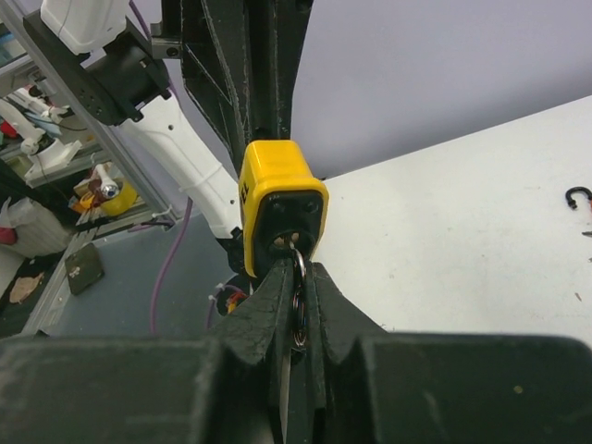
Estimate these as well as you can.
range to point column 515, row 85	75 centimeters
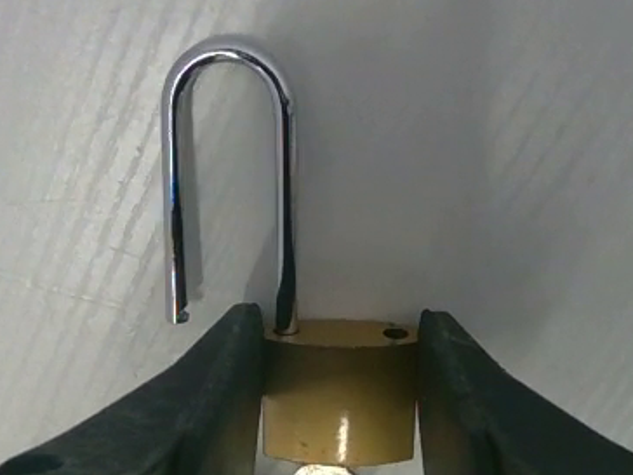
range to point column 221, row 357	11 centimeters
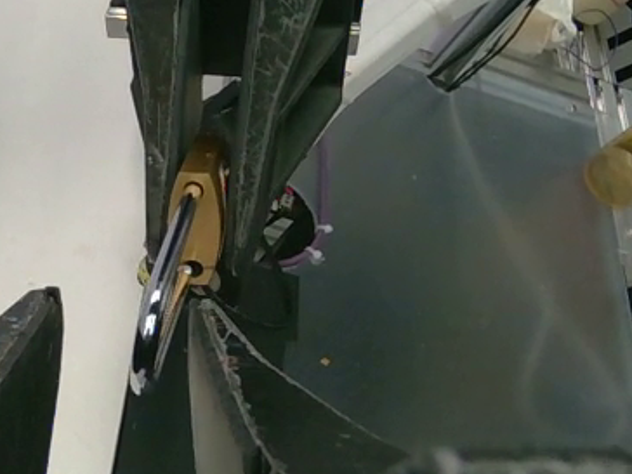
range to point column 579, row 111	100 centimeters
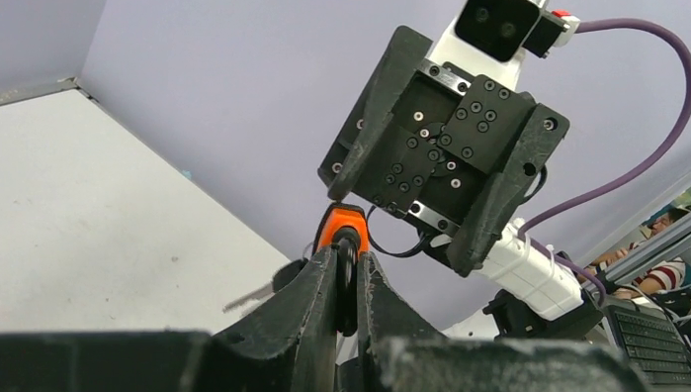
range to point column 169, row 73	86 centimeters
